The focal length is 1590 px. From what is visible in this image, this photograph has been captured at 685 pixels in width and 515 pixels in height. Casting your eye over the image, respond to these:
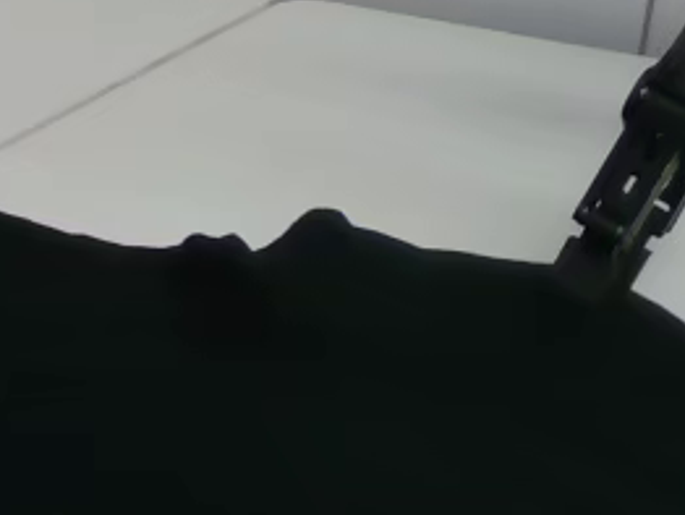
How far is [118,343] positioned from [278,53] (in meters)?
0.336

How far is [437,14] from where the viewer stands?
36.03 inches

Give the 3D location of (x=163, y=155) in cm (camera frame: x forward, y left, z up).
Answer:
(67.1, 7.6, 4.3)

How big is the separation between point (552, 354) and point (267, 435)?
111mm

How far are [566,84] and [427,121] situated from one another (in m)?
0.101

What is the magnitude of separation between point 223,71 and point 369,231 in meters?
0.202

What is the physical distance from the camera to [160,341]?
0.510 m

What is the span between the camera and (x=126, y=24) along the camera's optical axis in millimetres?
832

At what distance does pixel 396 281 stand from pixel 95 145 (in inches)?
6.76

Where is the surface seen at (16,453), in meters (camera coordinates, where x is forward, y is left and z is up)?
(0.444, 0.091, -0.056)

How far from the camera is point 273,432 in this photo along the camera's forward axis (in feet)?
1.539

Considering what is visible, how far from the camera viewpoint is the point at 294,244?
0.587 metres

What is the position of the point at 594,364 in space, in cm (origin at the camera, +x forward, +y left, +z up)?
(52.7, -8.0, -3.4)

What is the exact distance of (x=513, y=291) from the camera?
0.572m

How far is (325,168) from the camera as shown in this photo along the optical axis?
0.678 metres

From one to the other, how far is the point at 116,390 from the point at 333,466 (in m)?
0.072

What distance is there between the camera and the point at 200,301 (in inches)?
21.17

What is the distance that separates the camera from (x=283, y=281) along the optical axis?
22.00 inches
